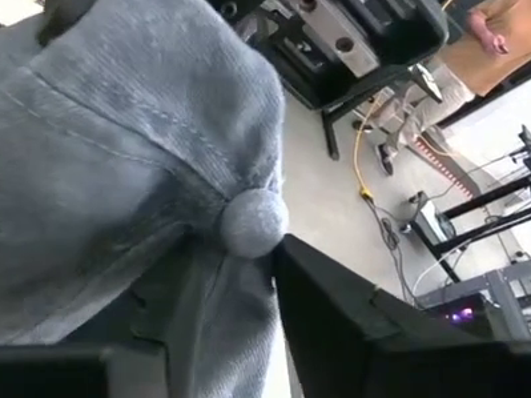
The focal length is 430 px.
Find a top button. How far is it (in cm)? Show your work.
Position in the image: (250, 218)
Edge pixels: (254, 189), (254, 257)
Size in the image = 257 − 189 = 68 px
Physical size ≈ 1.4 cm
Distance from the camera = focal length × physical size / size in the image = 430 × 1.4 / 68 = 8.9 cm
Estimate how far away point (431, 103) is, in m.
3.082
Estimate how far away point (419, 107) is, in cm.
318.9
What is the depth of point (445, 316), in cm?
252.3
